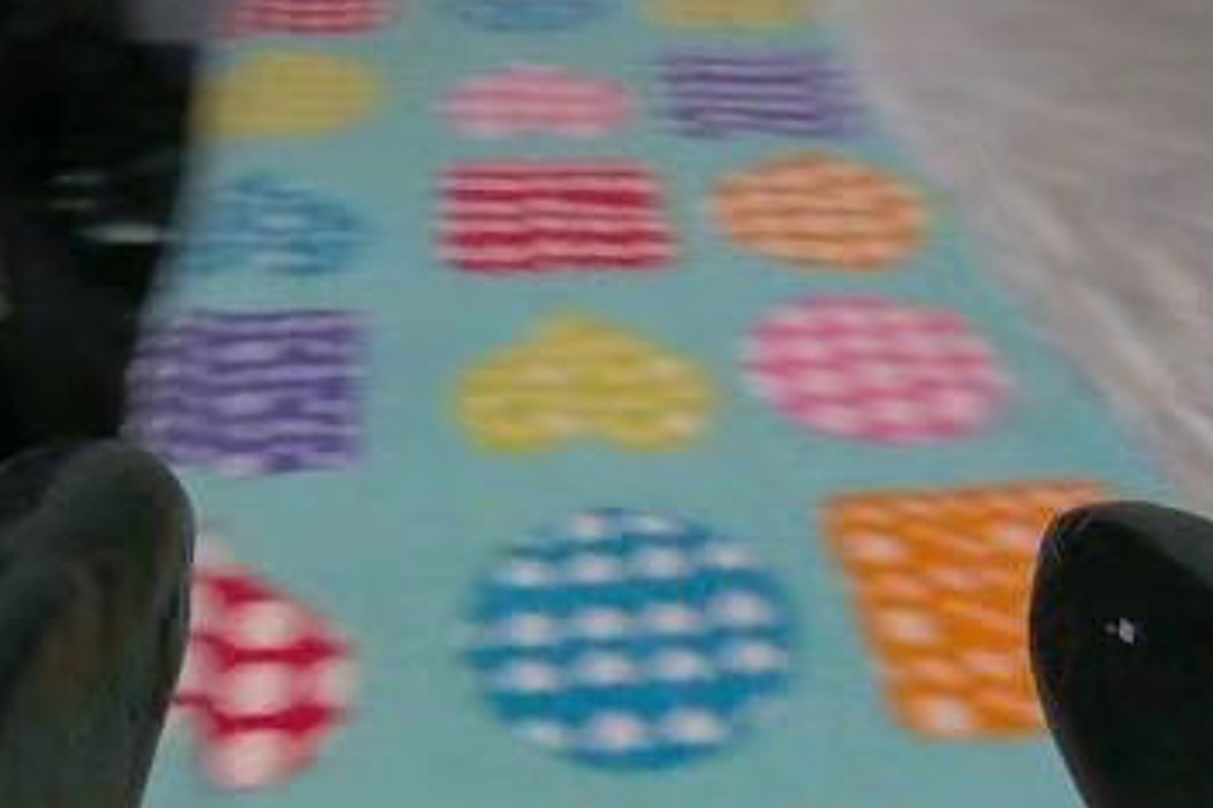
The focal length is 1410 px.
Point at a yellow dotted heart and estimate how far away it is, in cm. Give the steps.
Position in the image: (592, 381)
Endpoints: (464, 383), (710, 383)
Size in the image = 710 - 464 = 246 px
Real size ~ 12.3 cm
Depth = focal length * real size / size in the image = 1410 * 12.3 / 246 = 70.5 cm
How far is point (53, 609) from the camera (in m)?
0.076
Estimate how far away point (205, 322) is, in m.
0.742
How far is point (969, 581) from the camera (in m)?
0.594
